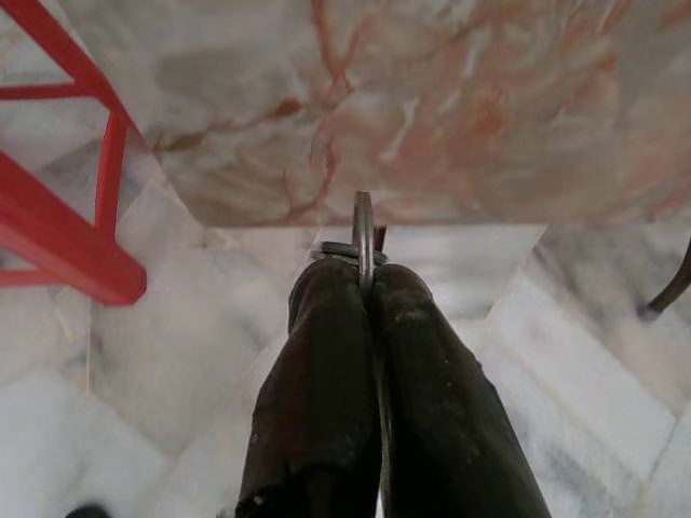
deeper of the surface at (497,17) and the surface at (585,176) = The surface at (585,176).
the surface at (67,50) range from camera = 23 inches.
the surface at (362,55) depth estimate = 10 inches.
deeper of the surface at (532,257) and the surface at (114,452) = The surface at (532,257).
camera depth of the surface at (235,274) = 28 inches.
